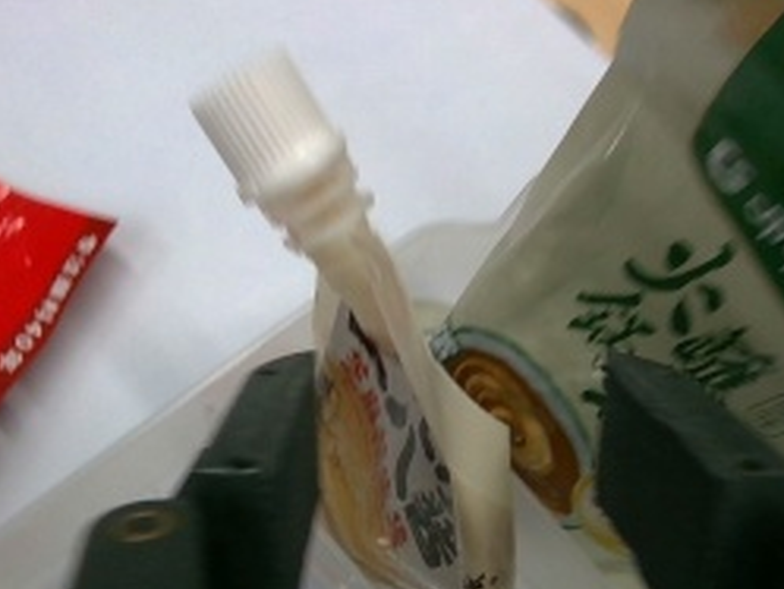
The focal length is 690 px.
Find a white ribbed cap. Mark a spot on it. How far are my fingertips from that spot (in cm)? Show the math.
Where the fingertips would meet: at (455, 401), depth ≈ 11.2 cm
White ribbed cap: at (272, 133), depth ≈ 9.5 cm
Forward = object depth - fingertip depth = 9.5 - 11.2 = -1.7 cm
Right of the fingertips ≈ -2.7 cm
Down from the fingertips ≈ -3.8 cm
Distance = √(forward² + right² + down²) = √((-1.7)² + (-2.7)² + (-3.8)²) = 5.0 cm
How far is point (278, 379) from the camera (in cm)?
10.0
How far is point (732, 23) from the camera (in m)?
0.125
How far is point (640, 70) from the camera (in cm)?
15.5
